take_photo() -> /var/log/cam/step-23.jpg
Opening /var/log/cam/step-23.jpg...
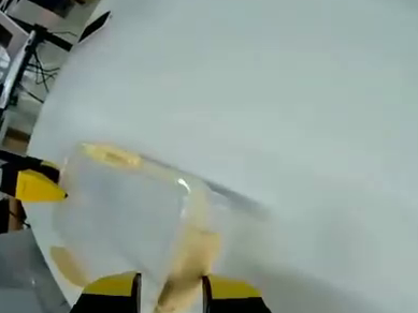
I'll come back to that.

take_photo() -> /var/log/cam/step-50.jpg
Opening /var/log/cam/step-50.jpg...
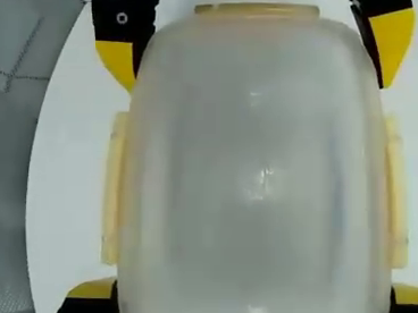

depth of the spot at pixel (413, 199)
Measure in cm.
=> 12.3
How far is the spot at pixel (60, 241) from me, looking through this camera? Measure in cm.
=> 16.9
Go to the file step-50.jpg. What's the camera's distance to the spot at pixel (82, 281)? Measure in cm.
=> 15.6
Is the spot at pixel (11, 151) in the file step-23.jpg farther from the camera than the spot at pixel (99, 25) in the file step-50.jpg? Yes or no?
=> yes
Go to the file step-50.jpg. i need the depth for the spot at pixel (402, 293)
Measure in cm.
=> 6.3
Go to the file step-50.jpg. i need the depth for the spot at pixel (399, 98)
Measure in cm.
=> 14.4
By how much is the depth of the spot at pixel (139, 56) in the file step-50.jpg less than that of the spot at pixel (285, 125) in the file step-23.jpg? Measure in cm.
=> 7.4
